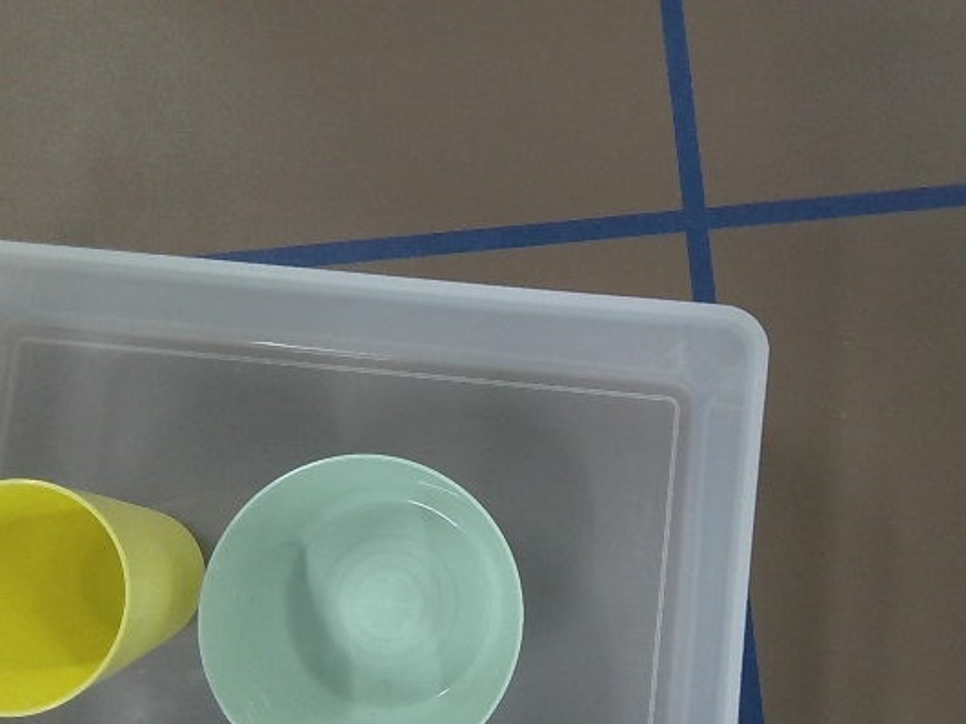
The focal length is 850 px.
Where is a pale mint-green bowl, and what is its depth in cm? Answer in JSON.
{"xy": [362, 621], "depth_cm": 35.8}
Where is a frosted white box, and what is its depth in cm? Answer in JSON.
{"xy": [728, 546], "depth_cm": 27.3}
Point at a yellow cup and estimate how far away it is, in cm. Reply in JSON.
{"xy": [71, 592], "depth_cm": 34.2}
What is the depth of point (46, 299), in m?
0.324
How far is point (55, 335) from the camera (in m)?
0.369
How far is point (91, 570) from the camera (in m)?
0.350
